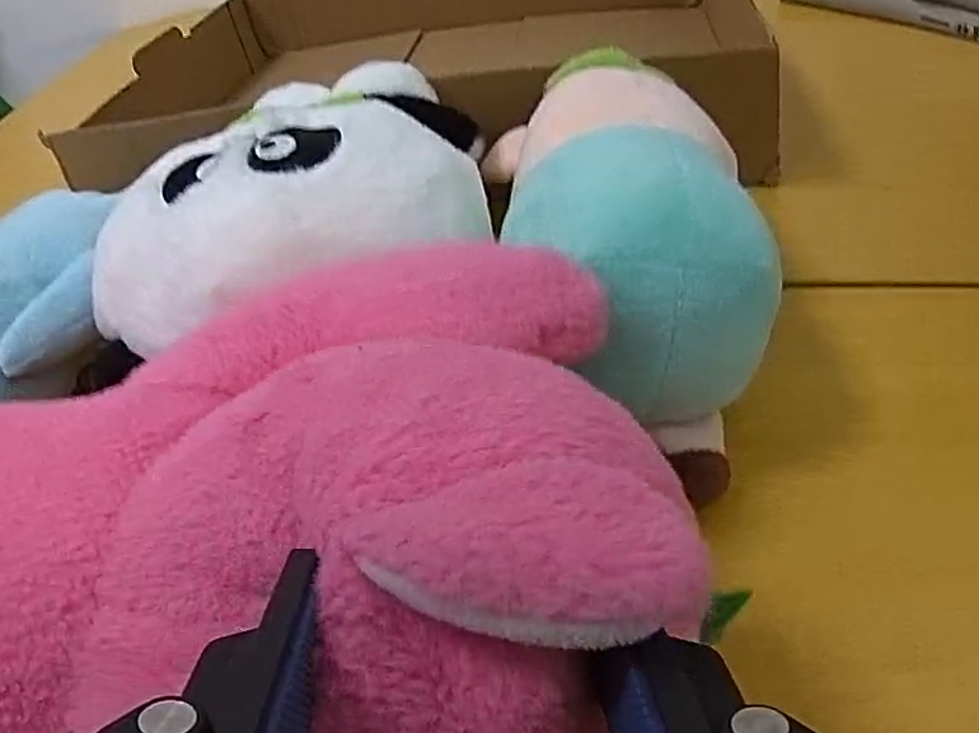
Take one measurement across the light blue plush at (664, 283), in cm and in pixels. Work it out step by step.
Actual size ~ 10.8 cm
Opposite edges: (577, 136), (734, 399)
Apparent size = sqrt((734 - 577)**2 + (399 - 136)**2) = 306 px
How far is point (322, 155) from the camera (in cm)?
26.8
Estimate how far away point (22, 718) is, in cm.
12.9
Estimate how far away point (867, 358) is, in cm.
30.1
